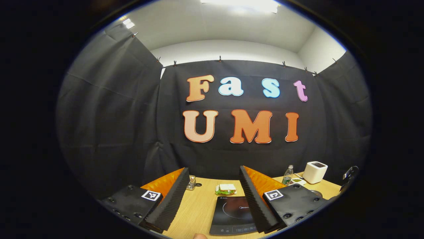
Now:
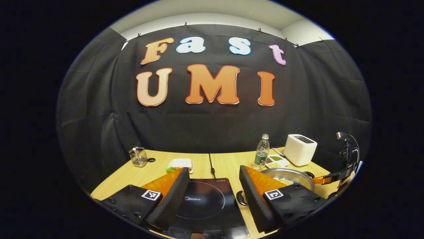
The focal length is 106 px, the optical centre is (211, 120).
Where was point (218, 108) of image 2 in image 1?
[255, 146]
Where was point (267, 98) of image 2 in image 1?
[292, 135]
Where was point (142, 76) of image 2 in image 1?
[189, 113]
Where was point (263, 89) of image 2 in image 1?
[289, 128]
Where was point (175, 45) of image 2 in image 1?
[216, 85]
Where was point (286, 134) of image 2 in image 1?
[305, 162]
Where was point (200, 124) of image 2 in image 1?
[240, 159]
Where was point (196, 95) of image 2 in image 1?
[239, 137]
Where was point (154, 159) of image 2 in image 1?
[200, 184]
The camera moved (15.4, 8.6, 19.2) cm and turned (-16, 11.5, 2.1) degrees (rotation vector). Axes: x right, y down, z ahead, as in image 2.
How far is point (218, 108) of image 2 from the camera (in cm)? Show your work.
Same point in image 1: (255, 146)
Lens distortion: too large to triangulate
Estimated depth ≈ 70.6 cm
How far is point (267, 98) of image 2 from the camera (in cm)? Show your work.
Same point in image 1: (292, 135)
Lens distortion: too large to triangulate
Estimated depth ≈ 71.7 cm
